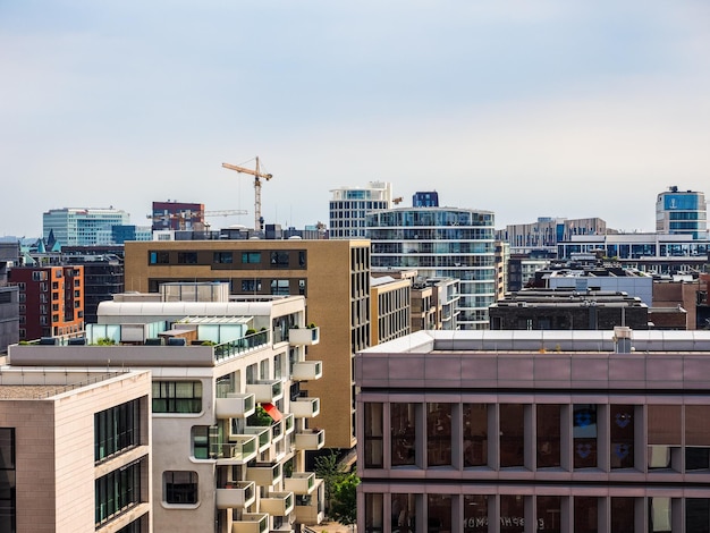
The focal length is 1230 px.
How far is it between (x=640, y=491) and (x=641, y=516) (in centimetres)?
98

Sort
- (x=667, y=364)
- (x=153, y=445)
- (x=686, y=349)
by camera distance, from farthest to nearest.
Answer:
1. (x=153, y=445)
2. (x=686, y=349)
3. (x=667, y=364)

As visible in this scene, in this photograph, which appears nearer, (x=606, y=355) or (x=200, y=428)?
(x=606, y=355)

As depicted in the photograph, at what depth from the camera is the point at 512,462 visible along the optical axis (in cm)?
4903

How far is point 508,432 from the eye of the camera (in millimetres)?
49094

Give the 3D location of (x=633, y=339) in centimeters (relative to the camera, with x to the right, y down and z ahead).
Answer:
(1306, 343, 5753)

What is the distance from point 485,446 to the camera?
161 feet

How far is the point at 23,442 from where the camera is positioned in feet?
159

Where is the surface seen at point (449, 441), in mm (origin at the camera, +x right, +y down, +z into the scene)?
(3808, 7046, 49312)

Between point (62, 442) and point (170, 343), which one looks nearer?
point (62, 442)

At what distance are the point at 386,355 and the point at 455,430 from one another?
13.4 feet

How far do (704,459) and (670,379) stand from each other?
3.47 metres

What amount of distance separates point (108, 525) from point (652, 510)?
77.7ft

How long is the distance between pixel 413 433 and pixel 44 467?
48.3ft

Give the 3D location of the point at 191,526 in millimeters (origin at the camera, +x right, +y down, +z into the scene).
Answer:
(-9747, 15480, 72938)

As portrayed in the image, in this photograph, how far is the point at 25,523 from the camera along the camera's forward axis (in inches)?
1914

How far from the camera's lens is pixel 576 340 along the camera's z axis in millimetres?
58969

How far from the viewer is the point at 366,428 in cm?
4959

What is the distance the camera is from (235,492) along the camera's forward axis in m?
73.1

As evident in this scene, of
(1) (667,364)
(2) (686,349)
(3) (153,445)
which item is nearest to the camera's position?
(1) (667,364)

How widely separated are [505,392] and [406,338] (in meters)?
9.65

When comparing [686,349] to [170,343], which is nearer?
[686,349]

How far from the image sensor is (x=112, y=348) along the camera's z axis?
72.9 m
